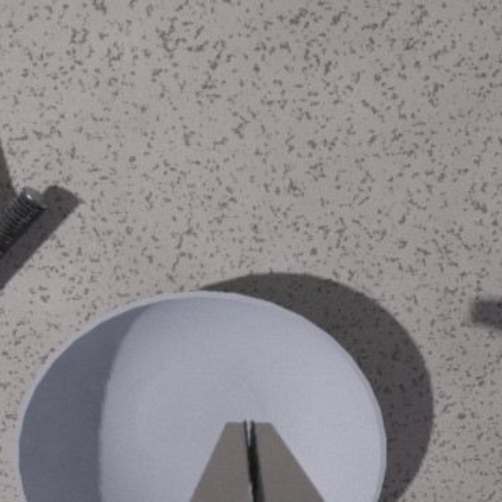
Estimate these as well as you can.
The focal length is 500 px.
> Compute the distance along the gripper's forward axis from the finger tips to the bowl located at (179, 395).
5.6 inches
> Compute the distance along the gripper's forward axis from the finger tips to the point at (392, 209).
5.9 inches
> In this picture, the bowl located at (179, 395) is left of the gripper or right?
Left
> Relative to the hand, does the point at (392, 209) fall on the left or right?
Right
